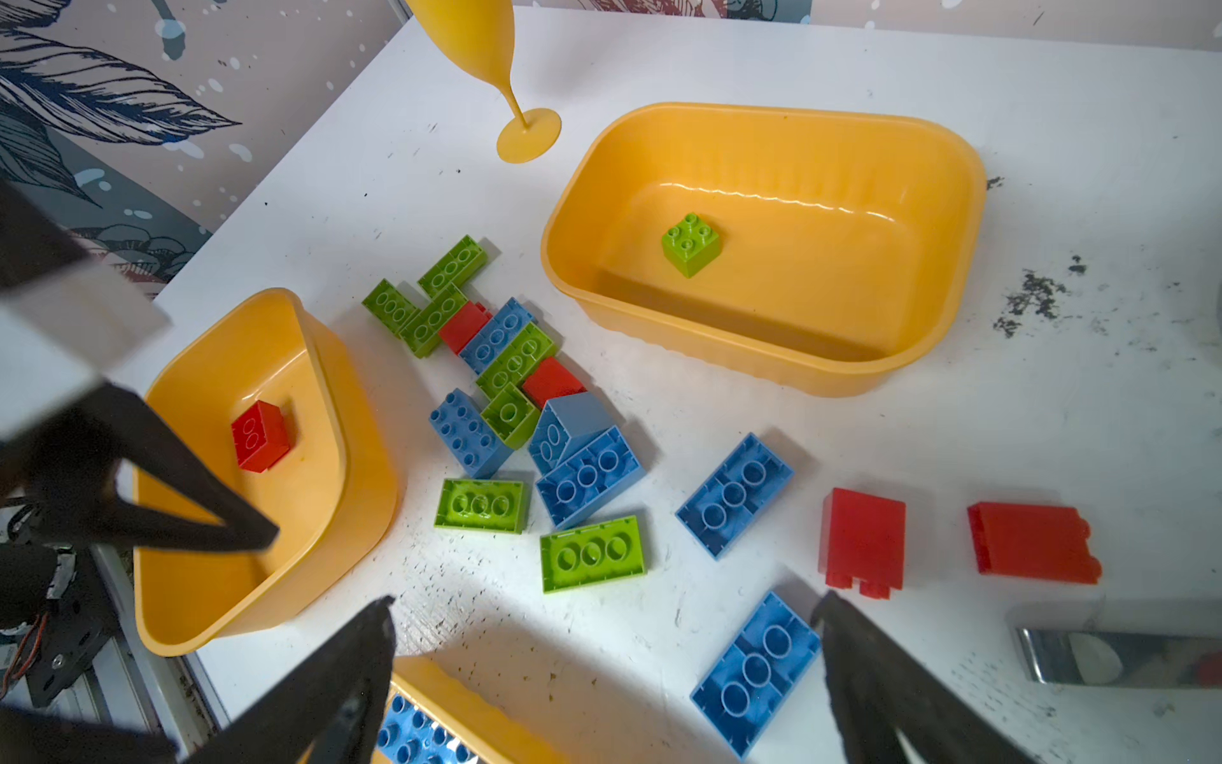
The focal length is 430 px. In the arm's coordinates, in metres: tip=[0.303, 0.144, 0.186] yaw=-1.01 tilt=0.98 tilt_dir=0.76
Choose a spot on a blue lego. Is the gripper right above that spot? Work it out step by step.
Blue lego: at (765, 661)
Spot straight below the gripper: (692, 617)
Error right in the image ≈ 0.036 m
Error up in the image ≈ -0.018 m
Image right, in the arm's axes = (cos(yaw), sin(yaw)) = (cos(-1.01), sin(-1.01)) = (0.532, -0.847)
Image up, in the arm's axes = (-sin(yaw), cos(yaw)) = (0.847, 0.532)
Move = error right × image right + error up × image up = 0.036 × (0.532, -0.847) + (-0.018) × (0.847, 0.532) = (0.004, -0.040) m
Target = tip + move = (0.303, 0.144) + (0.004, -0.040) = (0.307, 0.104) m
Distance to move = √(0.004² + (-0.040)²) = 0.040 m
Lined up (within 0.02 m)? 0.040 ≥ 0.02, so no
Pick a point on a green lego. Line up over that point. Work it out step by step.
Green lego: at (587, 555)
Spot straight below the gripper: (692, 617)
Error right in the image ≈ -0.059 m
Error up in the image ≈ 0.031 m
Image right, in the arm's axes = (cos(yaw), sin(yaw)) = (cos(-1.01), sin(-1.01)) = (0.532, -0.847)
Image up, in the arm's axes = (-sin(yaw), cos(yaw)) = (0.847, 0.532)
Move = error right × image right + error up × image up = -0.059 × (0.532, -0.847) + 0.031 × (0.847, 0.532) = (-0.005, 0.066) m
Target = tip + move = (0.303, 0.144) + (-0.005, 0.066) = (0.298, 0.210) m
Distance to move = √((-0.005)² + 0.066²) = 0.066 m
Already lined up (within 0.02 m)? 0.066 ≥ 0.02, so no
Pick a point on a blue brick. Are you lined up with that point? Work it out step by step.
Blue brick: at (600, 470)
Spot straight below the gripper: (692, 617)
Error right in the image ≈ -0.048 m
Error up in the image ≈ 0.077 m
Image right, in the arm's axes = (cos(yaw), sin(yaw)) = (cos(-1.01), sin(-1.01)) = (0.532, -0.847)
Image up, in the arm's axes = (-sin(yaw), cos(yaw)) = (0.847, 0.532)
Move = error right × image right + error up × image up = -0.048 × (0.532, -0.847) + 0.077 × (0.847, 0.532) = (0.040, 0.082) m
Target = tip + move = (0.303, 0.144) + (0.040, 0.082) = (0.343, 0.226) m
Distance to move = √(0.040² + 0.082²) = 0.091 m
Lined up (within 0.02 m)? 0.091 ≥ 0.02, so no
